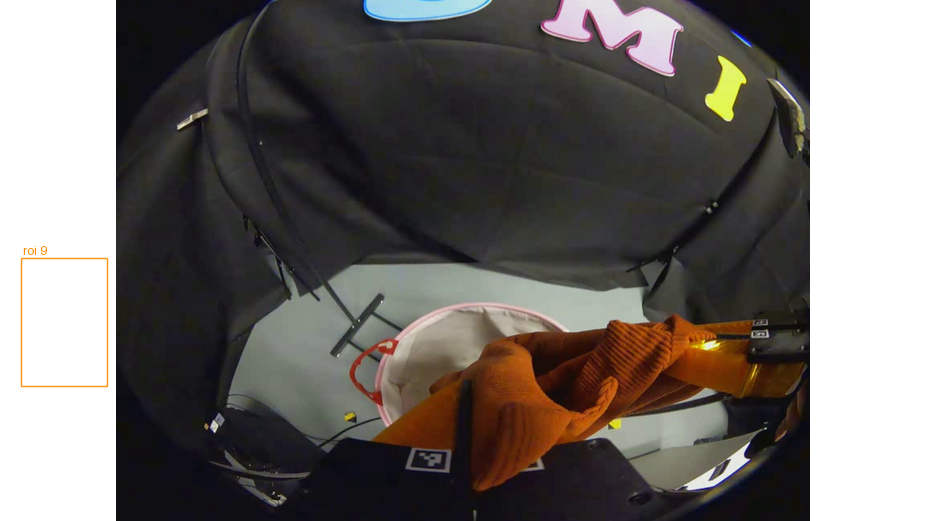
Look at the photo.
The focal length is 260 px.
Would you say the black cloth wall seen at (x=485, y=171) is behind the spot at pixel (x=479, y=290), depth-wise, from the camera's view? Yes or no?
no

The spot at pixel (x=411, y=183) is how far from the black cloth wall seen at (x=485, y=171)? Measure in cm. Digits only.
20.7

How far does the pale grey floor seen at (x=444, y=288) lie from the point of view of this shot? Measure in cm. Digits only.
106.1

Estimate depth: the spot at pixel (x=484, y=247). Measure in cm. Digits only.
89.4

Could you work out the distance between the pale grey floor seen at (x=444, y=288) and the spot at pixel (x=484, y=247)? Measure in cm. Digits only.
29.1

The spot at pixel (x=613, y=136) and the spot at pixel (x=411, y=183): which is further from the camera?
spot at pixel (x=411, y=183)

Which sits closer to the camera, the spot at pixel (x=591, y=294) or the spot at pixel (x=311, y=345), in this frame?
spot at pixel (x=311, y=345)

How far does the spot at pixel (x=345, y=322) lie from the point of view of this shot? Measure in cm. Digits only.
95.7

